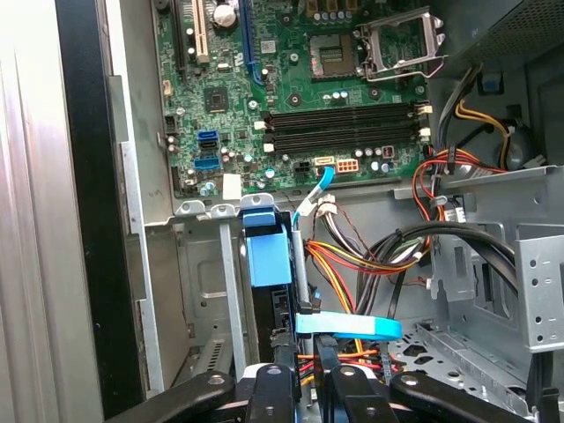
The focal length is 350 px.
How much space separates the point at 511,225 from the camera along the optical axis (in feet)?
0.77

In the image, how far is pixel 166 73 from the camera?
315mm

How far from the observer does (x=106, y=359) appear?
15.9 cm

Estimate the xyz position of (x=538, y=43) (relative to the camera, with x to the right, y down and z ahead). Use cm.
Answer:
(21.1, -14.1, 28.3)

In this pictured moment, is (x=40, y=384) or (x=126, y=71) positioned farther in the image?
(x=40, y=384)

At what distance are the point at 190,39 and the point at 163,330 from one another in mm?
252

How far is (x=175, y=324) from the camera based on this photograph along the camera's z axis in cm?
28.7

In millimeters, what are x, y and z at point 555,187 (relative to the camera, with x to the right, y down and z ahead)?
(155, -16, 196)

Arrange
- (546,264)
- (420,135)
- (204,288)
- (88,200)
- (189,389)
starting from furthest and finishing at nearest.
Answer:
(204,288)
(420,135)
(546,264)
(88,200)
(189,389)

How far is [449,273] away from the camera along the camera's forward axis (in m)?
0.29

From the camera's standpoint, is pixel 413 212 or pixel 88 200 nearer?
pixel 88 200

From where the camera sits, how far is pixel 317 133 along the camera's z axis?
1.040ft

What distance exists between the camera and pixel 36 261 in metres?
0.32

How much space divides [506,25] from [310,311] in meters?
0.24

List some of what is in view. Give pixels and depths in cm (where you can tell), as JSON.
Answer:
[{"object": "disk", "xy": [269, 304], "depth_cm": 18.5}, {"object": "motherboard", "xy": [291, 98], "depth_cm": 31.9}, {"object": "light blue data cable", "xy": [349, 326]}]

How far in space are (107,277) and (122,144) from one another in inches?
2.47

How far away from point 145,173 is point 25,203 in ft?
0.51

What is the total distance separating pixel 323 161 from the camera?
31.6 cm
